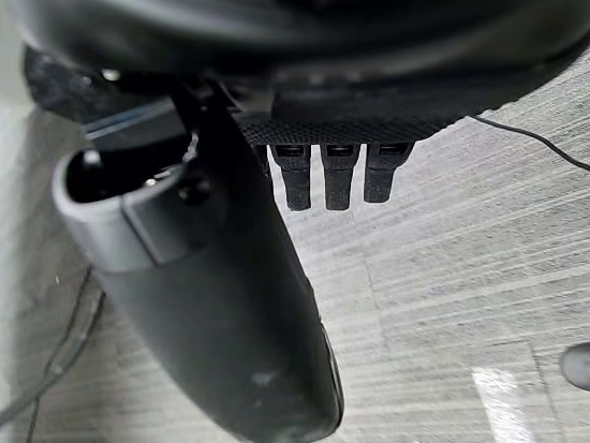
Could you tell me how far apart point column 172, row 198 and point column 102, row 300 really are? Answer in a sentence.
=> In the real scene, point column 172, row 198 and point column 102, row 300 are separated by 1650 mm, point to point.
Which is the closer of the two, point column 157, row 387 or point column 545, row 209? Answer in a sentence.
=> Measured from the camera, the closer of point column 157, row 387 and point column 545, row 209 is point column 545, row 209.
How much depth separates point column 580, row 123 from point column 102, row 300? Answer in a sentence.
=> The depth of point column 102, row 300 exceeds that of point column 580, row 123 by 941 mm.
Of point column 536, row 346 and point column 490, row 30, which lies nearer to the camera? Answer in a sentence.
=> Point column 536, row 346 and point column 490, row 30 differ in depth, and the closer of them is point column 490, row 30.
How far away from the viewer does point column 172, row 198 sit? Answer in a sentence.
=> Point column 172, row 198 sits 51 mm from the camera.
